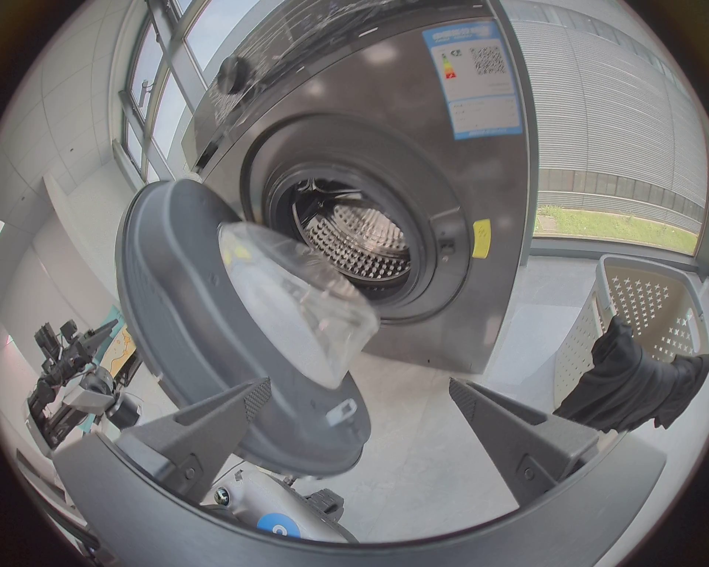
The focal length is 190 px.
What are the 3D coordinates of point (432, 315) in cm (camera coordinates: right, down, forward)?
(15.4, 6.4, 36.1)

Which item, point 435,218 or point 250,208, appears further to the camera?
point 250,208

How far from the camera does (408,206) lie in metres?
0.23

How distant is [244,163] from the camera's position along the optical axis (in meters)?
0.27

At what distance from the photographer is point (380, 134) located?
17.1 cm

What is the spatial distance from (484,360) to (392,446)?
34.6 cm

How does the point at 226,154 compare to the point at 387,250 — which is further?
the point at 387,250

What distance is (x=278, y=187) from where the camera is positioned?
0.28 m

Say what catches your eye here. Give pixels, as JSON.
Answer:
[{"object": "dark garment", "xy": [628, 384]}]

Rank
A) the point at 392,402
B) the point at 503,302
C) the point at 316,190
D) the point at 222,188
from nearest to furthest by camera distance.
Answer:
1. the point at 503,302
2. the point at 222,188
3. the point at 392,402
4. the point at 316,190

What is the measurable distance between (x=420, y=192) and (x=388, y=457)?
2.053 ft

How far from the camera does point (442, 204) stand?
20.3 centimetres

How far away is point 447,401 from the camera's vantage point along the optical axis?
46.9 cm

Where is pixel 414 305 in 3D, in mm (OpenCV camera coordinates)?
(117, 42, 366)

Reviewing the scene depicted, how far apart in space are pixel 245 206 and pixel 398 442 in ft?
2.34

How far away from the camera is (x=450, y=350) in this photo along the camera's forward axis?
0.43 m

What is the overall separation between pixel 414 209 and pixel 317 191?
19.04 inches

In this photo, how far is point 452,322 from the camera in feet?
1.14
